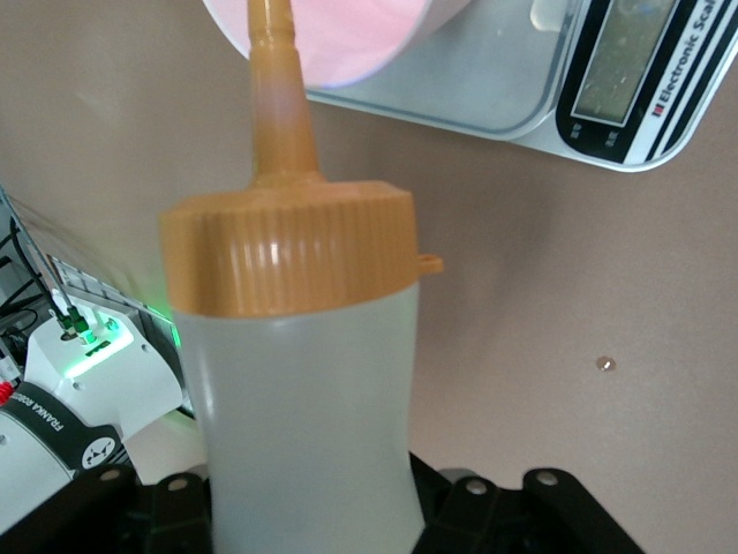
[request] Estimate the camera's range to the thin nozzle at (278,81). Reply in plain English.
[reply] It's about 9.5 centimeters away.
[request] Let me know the depth of the spot at pixel (604,270). Reply in plain English.
[reply] About 23.7 centimeters from the camera.
[request] If I'm looking through this camera, how far away is the spot at pixel (341,473)? Reply in plain English.
[reply] The depth is 9.9 centimeters.
[request] camera to the sauce bottle at (302,394) distance pls
Reply in plain English.
[reply] The sauce bottle at (302,394) sits about 9.2 centimeters away.
[request] Give an estimate of the distance between the spot at pixel (509,79) and the sauce bottle at (302,394). Reply in plain English.
[reply] Close to 15.2 centimeters.
